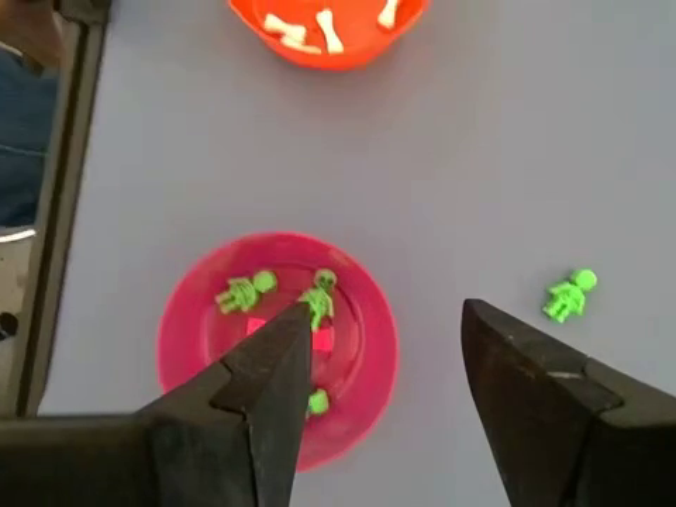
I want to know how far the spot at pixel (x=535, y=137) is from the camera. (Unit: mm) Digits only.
271
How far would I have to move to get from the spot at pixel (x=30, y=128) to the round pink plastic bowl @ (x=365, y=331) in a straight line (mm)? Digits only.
388
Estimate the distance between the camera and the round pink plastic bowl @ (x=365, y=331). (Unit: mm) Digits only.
259
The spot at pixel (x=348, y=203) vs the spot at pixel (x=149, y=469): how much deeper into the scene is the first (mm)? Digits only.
231
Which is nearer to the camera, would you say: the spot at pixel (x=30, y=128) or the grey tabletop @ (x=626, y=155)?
grey tabletop @ (x=626, y=155)
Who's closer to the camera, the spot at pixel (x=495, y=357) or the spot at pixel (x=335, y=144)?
spot at pixel (x=495, y=357)
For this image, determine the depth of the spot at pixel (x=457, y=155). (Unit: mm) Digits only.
270
